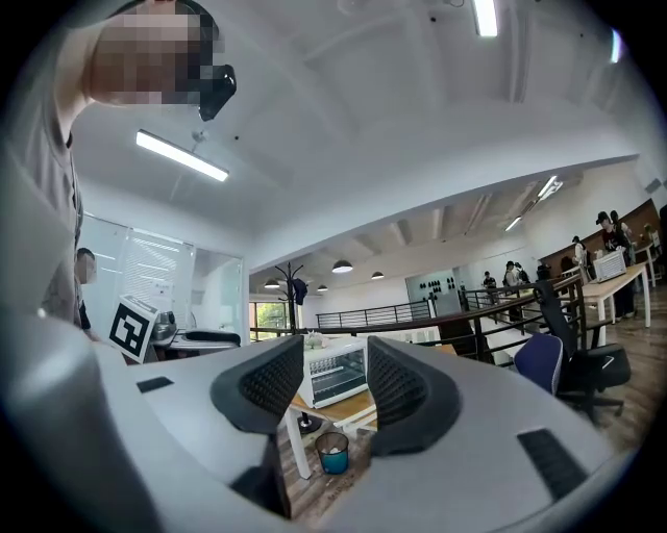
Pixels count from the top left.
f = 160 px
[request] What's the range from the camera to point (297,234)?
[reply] Close to 2.43 meters.
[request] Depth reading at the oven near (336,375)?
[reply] The oven near (336,375) sits about 0.81 meters away.
